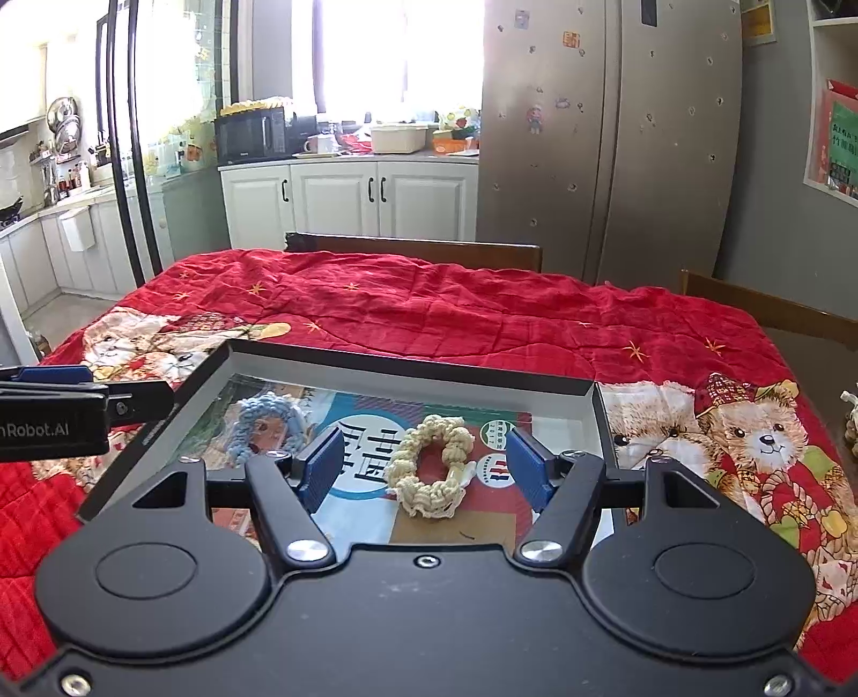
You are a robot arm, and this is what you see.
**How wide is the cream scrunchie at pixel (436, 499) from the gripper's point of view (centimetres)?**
The cream scrunchie at pixel (436, 499): about 5.0 cm.

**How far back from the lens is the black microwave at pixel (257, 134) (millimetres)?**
Its depth is about 1670 mm.

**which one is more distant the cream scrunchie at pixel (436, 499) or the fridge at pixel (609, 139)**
The fridge is more distant.

